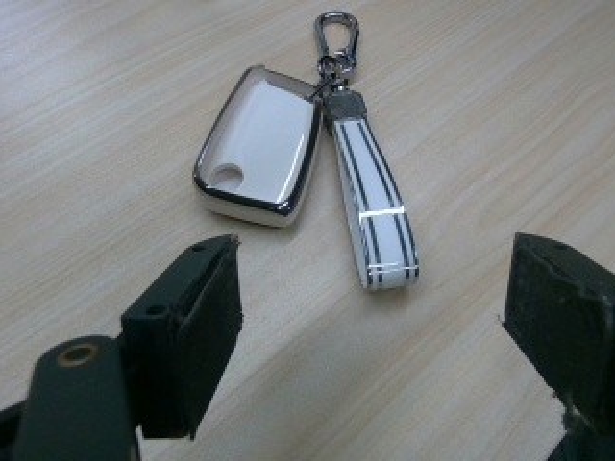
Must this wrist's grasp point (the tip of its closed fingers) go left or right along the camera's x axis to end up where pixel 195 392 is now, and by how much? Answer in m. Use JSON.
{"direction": "left", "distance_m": 0.038}

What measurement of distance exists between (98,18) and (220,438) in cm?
20.2

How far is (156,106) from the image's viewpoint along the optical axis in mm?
187

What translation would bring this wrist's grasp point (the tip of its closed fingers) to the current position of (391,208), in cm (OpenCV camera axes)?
(0.9, -1.5, 2.8)

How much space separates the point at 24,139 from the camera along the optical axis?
180 millimetres

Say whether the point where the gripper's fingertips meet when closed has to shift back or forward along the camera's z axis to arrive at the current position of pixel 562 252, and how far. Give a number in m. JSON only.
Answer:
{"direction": "back", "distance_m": 0.030}

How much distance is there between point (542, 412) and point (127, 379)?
127mm

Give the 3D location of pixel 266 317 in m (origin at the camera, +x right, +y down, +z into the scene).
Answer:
(-0.014, 0.030, 0.145)

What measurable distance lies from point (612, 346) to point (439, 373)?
79 mm

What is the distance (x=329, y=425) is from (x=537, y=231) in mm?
108

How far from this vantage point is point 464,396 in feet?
0.434

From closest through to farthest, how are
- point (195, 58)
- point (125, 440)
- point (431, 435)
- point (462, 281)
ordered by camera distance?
point (125, 440) < point (431, 435) < point (462, 281) < point (195, 58)

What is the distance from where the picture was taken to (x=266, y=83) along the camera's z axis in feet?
0.574

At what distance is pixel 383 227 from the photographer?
137 mm

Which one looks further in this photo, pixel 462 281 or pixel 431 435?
pixel 462 281

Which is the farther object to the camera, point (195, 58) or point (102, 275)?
point (195, 58)

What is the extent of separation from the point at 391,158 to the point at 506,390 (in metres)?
0.098

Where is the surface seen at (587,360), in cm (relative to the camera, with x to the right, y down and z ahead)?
(4.8, 2.2, 6.8)

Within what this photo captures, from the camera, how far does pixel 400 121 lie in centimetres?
18.3

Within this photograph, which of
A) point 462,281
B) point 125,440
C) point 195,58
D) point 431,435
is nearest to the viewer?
point 125,440

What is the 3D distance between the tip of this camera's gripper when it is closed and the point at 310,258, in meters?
0.046

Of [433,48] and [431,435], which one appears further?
[433,48]

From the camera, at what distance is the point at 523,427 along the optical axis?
0.419 feet

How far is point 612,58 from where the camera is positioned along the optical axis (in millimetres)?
203

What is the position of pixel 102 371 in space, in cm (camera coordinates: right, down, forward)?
(-2.9, 2.0, 6.2)

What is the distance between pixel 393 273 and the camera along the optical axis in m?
0.134

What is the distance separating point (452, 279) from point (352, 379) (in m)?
0.052
